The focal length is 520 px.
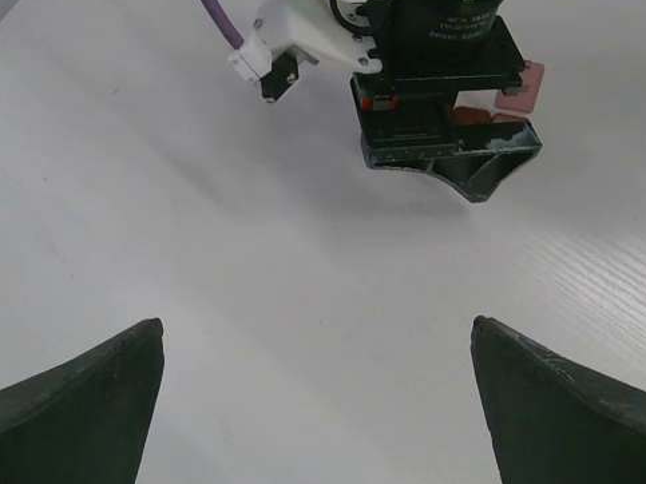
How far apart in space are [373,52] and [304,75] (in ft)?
0.571

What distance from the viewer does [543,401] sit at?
0.317 feet

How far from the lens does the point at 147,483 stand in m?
0.401

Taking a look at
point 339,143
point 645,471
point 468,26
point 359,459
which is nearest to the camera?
point 645,471

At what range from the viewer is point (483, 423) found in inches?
14.14

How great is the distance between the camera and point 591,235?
375 millimetres

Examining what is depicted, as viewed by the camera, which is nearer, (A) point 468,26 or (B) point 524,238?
(A) point 468,26

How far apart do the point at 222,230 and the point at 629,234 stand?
311 millimetres

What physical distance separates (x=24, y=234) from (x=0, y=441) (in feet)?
1.545

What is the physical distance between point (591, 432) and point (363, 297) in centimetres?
32.2

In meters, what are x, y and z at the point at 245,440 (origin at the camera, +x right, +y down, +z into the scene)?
(-0.059, 0.152, 0.393)

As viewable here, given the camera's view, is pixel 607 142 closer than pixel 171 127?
Yes

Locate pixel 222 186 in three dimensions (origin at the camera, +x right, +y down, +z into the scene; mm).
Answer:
(-86, -47, 451)

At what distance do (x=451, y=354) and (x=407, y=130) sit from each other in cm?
17.3

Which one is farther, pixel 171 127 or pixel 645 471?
pixel 171 127

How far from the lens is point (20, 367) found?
0.452 m

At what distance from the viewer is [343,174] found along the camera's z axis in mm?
429

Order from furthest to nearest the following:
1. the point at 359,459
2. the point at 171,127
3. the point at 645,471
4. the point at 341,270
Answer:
1. the point at 171,127
2. the point at 341,270
3. the point at 359,459
4. the point at 645,471

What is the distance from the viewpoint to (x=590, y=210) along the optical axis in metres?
0.379

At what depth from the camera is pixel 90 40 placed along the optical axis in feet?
1.724

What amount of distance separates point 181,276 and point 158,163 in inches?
4.23

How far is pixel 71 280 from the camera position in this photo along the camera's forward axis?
1.516ft

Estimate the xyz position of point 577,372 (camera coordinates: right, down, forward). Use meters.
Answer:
(0.049, 0.025, 0.099)
